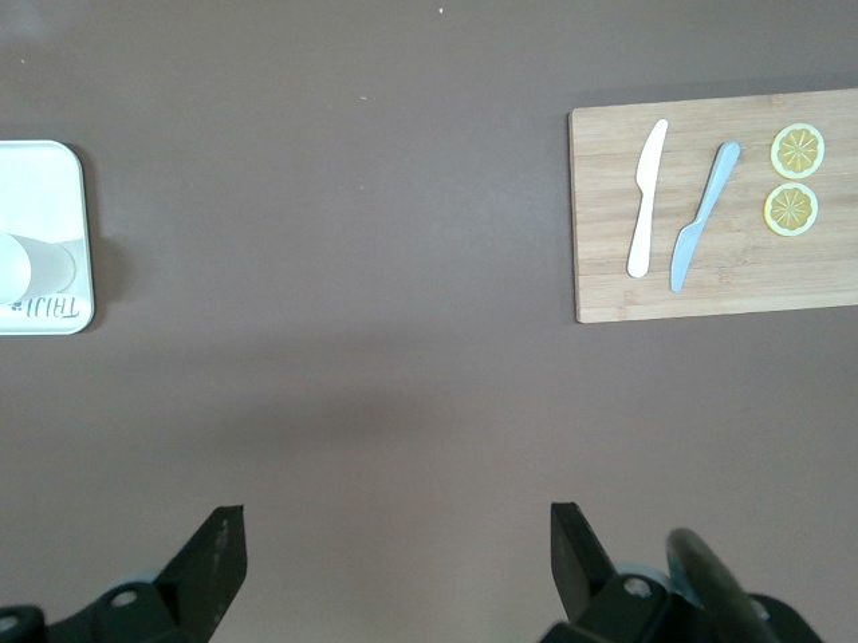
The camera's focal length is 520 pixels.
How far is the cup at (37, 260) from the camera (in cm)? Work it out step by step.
Actual size ≈ 6.2 cm
Edge pixels: (37, 240), (37, 296)
Apparent size = 296 − 240 = 56 px
Distance from the camera = focal length × actual size / apparent size = 520 × 6.2 / 56 = 57.6 cm
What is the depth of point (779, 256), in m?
0.585
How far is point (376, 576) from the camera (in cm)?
64.2
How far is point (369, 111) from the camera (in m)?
0.579
